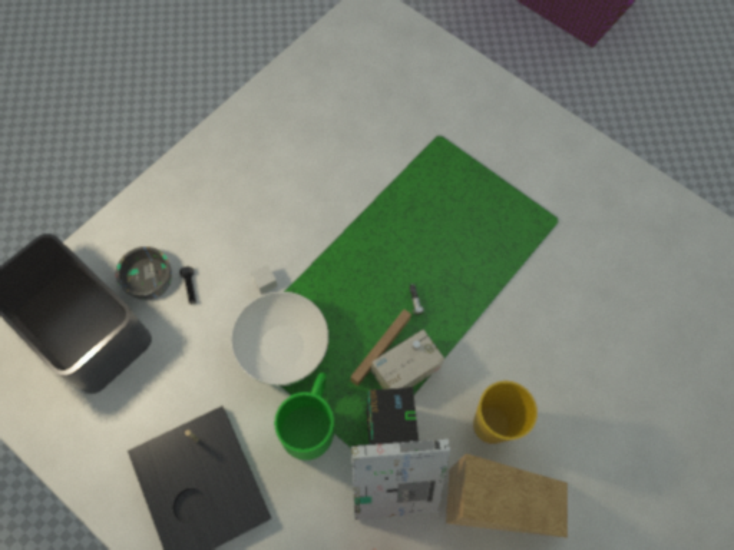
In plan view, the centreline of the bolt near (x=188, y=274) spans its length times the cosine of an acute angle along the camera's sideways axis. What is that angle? 75 deg
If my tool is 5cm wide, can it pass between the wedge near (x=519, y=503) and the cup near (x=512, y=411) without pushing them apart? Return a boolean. false
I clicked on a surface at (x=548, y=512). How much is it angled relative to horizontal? 41 deg
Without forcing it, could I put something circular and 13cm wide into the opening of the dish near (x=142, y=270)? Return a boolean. false
